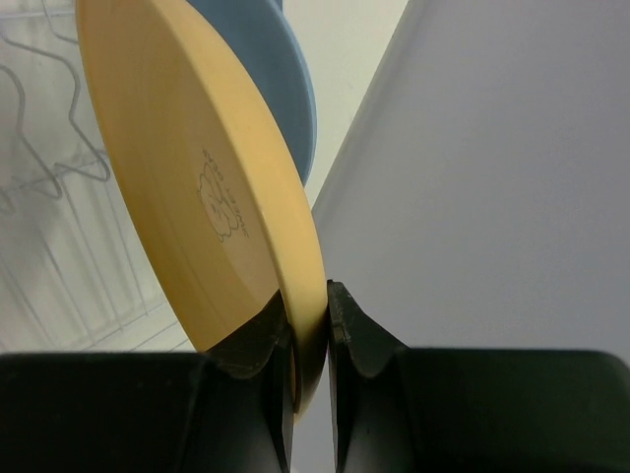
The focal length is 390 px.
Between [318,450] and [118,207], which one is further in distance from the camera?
[318,450]

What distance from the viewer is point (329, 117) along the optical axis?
555 millimetres

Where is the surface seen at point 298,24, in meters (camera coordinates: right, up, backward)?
(-0.014, 0.238, -0.436)

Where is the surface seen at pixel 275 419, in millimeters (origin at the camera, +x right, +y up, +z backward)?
(-7, -34, -72)

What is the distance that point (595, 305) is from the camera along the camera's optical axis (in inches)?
17.06

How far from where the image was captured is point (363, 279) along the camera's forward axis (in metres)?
0.600

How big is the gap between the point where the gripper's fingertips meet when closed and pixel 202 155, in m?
0.085

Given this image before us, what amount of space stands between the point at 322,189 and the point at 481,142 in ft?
0.801

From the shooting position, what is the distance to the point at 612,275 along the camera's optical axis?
0.427m

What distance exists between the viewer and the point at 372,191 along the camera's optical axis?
0.606 metres

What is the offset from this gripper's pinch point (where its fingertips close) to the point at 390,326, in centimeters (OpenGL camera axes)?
(11.5, -11.4, -41.9)

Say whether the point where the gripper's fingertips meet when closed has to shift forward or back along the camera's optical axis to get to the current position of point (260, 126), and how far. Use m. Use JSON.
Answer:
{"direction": "back", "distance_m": 0.045}

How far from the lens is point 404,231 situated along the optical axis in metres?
0.571

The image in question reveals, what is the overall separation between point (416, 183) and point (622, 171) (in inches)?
9.40

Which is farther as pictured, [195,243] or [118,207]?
[118,207]

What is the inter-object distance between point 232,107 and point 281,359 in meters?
0.063

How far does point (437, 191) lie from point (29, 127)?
471mm

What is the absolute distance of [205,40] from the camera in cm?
10.3

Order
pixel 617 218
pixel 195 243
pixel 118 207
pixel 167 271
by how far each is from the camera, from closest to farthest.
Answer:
pixel 195 243, pixel 167 271, pixel 118 207, pixel 617 218

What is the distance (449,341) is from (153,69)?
484 millimetres

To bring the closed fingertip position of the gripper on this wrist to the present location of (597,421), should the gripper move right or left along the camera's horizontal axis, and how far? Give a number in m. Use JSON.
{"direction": "right", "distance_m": 0.022}

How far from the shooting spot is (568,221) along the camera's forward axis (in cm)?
45.6

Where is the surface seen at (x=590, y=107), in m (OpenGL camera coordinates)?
(0.331, 0.151, -0.456)

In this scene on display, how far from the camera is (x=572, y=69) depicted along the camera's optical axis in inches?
18.52

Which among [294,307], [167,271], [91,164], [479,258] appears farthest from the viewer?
[479,258]

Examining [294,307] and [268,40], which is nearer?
[294,307]

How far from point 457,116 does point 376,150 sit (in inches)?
5.01
